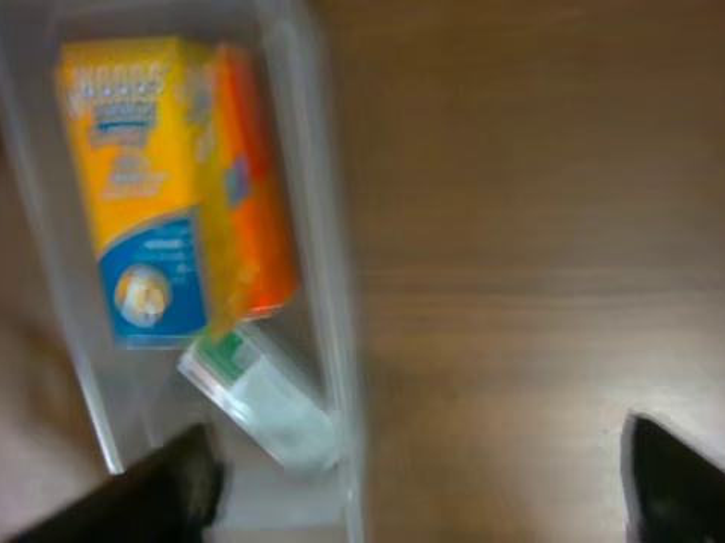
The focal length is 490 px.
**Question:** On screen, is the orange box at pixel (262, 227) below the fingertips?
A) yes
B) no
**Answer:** B)

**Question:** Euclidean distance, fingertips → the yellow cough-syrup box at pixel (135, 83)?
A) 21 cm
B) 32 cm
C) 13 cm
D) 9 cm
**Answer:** A)

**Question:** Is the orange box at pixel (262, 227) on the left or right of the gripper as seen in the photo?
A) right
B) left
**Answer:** B)

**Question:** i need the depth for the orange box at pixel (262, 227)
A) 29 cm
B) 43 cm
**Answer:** A)

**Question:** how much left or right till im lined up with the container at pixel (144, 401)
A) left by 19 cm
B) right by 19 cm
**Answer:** A)

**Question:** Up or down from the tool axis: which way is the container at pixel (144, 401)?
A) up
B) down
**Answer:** B)

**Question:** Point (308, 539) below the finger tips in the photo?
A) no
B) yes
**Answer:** B)

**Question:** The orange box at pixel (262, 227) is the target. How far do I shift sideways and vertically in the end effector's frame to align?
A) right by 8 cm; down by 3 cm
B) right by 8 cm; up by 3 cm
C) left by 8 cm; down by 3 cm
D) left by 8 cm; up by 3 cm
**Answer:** C)

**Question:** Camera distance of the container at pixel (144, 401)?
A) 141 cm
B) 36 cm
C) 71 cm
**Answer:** B)

